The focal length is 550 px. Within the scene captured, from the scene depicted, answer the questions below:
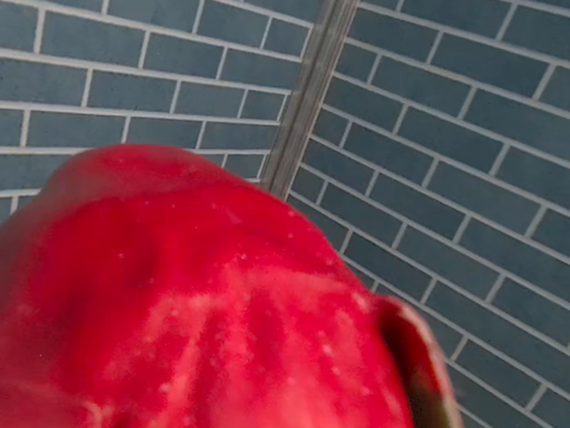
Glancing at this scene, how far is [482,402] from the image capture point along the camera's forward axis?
2.409ft

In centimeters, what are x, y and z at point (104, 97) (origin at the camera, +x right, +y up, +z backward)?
(-18.7, 11.0, -55.7)

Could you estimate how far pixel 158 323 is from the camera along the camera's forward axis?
0.061 metres

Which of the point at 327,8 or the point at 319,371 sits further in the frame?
the point at 327,8

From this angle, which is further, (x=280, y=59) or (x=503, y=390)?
(x=280, y=59)

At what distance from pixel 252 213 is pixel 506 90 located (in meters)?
0.680

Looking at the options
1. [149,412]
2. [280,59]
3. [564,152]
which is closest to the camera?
[149,412]

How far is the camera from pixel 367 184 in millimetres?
800

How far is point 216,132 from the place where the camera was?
0.728 metres

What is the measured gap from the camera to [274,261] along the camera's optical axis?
0.073 metres

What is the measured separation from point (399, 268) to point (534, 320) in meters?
0.160

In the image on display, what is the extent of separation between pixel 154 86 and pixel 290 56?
0.242 m

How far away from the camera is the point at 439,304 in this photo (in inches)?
29.77

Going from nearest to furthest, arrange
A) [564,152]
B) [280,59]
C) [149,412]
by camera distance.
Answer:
[149,412], [564,152], [280,59]

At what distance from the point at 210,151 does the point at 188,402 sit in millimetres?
687

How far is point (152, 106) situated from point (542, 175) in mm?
433

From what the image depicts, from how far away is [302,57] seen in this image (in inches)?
31.85

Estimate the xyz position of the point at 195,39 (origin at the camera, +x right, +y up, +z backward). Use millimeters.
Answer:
(-105, 177, -632)

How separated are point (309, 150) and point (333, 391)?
0.783 meters

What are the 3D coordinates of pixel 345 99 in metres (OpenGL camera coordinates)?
(0.072, 0.139, -0.811)

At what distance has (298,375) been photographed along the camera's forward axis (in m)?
0.066

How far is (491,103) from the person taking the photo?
2.352ft
